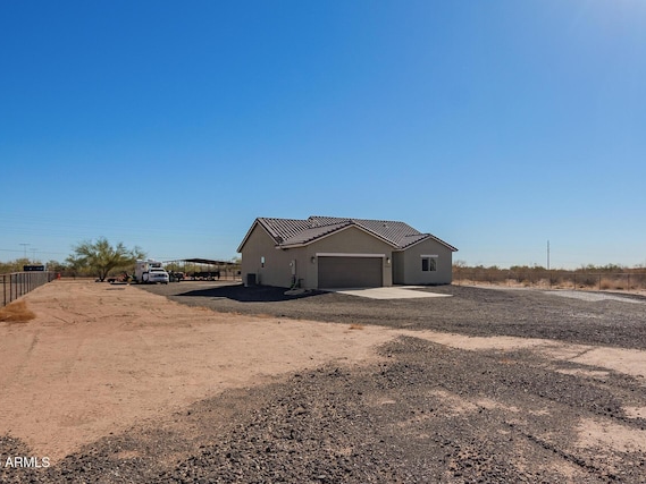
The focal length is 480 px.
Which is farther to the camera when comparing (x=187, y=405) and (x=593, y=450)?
(x=187, y=405)

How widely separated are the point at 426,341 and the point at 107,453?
7.93m

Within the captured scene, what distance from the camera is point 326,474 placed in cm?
406

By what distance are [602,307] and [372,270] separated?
13.3 metres

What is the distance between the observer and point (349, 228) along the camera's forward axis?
93.9 feet

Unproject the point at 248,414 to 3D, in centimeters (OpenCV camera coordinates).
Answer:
(-89, 205, 573)

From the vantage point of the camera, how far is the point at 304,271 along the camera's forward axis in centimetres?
2751

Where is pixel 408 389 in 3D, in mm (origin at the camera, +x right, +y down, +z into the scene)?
(1215, 2106, 6843)

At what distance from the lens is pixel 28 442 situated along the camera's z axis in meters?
4.78

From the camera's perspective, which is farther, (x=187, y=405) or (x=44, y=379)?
(x=44, y=379)

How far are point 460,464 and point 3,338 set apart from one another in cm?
1152

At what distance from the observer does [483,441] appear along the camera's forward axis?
477 centimetres

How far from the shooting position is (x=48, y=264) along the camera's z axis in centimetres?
7639

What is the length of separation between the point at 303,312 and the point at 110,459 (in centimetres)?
1352

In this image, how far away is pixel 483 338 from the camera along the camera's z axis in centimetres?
1179

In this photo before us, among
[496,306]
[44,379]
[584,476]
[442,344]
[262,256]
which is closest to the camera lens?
[584,476]

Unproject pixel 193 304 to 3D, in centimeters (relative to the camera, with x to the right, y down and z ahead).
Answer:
(-588, 285, 2203)

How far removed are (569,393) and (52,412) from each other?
21.7 feet

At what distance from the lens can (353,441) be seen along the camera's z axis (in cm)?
482

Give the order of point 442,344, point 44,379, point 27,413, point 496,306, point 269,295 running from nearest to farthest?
point 27,413, point 44,379, point 442,344, point 496,306, point 269,295

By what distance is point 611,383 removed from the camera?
7143 millimetres

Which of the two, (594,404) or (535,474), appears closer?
(535,474)

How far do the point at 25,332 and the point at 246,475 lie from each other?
36.5 ft
